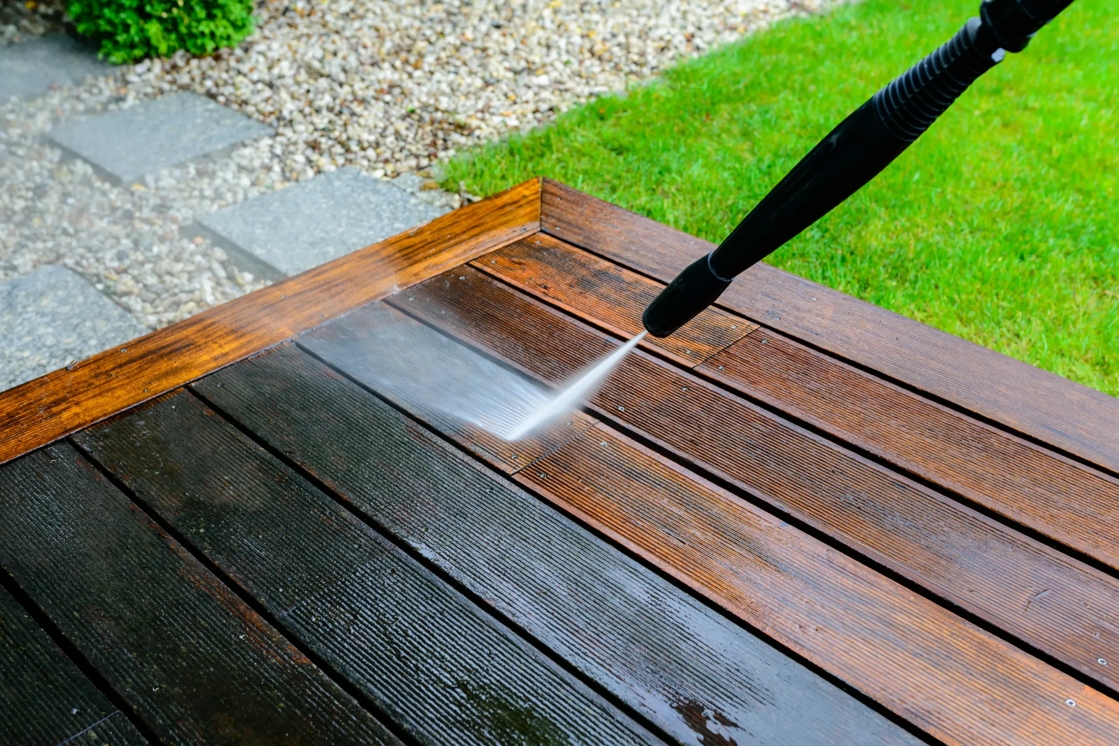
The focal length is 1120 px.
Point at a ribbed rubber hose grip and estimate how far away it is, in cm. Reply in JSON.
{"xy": [932, 84], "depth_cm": 97.6}
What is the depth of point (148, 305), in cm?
223.7
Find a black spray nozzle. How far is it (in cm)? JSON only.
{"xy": [684, 298], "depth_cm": 123.1}
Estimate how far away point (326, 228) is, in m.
2.350
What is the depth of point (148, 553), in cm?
127.2
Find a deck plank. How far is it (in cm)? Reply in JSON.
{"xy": [607, 295], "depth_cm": 169.4}
